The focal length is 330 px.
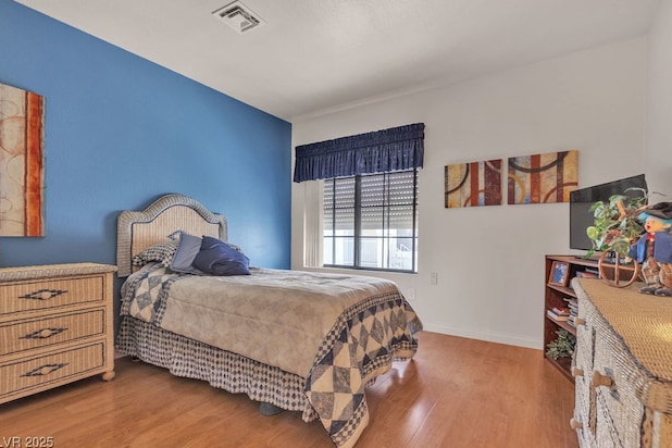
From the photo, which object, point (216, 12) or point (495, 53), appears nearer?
point (216, 12)

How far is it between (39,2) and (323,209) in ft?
9.91

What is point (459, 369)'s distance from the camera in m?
2.40

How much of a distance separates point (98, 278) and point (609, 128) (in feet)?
12.9

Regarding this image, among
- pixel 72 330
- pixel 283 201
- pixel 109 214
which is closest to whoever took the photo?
pixel 72 330

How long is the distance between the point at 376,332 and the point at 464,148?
2.12 metres

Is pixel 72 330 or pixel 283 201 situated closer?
pixel 72 330

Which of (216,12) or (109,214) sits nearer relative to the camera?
(216,12)

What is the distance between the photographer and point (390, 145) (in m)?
3.57

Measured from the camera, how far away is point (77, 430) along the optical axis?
65.2 inches

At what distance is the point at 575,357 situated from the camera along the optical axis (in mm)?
1686

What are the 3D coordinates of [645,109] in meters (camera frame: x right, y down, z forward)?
(2.36, -0.87, 2.44)

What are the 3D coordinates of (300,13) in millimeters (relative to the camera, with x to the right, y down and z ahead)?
(-239, -1432, 2214)

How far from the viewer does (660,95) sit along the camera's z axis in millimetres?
2100

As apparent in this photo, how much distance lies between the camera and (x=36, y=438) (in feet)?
5.21

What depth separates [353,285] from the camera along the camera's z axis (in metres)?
2.07

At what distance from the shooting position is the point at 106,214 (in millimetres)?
2604

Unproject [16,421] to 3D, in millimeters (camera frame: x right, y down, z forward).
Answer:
(-1677, 1038, 1735)

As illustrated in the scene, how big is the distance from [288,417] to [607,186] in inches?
95.0

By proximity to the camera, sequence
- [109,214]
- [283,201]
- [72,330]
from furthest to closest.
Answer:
1. [283,201]
2. [109,214]
3. [72,330]

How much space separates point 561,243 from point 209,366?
9.55 ft

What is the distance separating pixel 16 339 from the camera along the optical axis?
5.99 ft

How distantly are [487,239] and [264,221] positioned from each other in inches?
99.0
